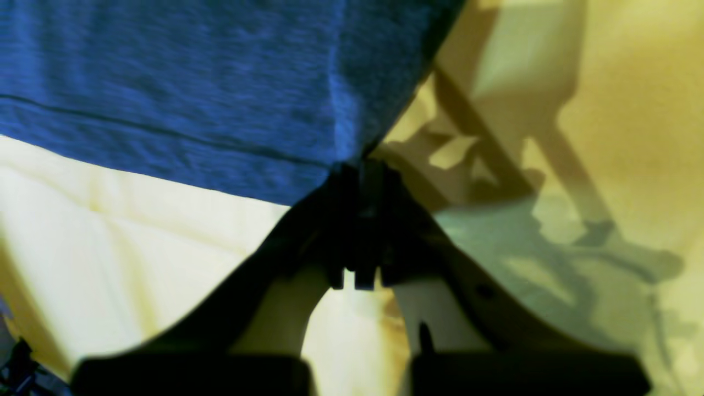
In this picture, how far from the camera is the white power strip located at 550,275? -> I can't tell, because I don't see any white power strip.
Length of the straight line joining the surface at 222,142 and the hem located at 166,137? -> 0.034m.
